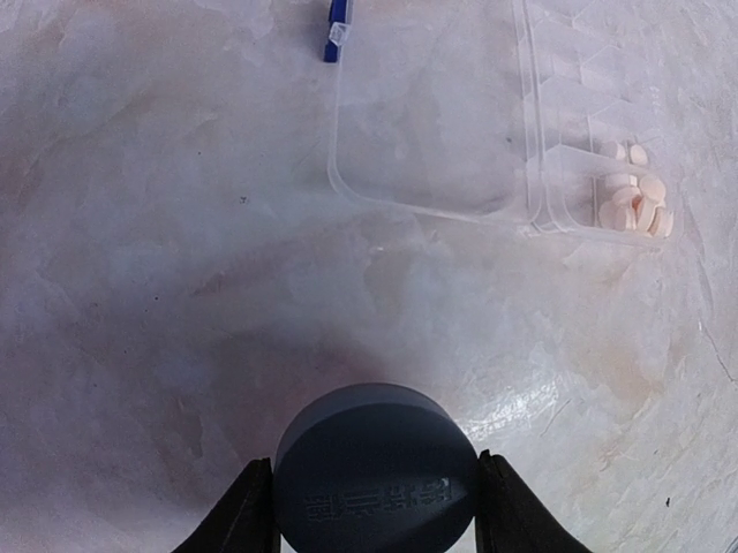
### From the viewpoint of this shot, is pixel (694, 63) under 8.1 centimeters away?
No.

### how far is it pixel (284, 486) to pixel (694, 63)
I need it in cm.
About 28 centimeters.

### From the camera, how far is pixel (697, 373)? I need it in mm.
Depth: 152 millimeters.

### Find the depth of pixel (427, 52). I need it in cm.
Pixel (427, 52) sits about 13 centimeters away.

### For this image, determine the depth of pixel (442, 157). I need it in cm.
Somewhere near 13 centimeters.

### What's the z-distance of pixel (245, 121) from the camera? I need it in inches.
It's about 4 inches away.

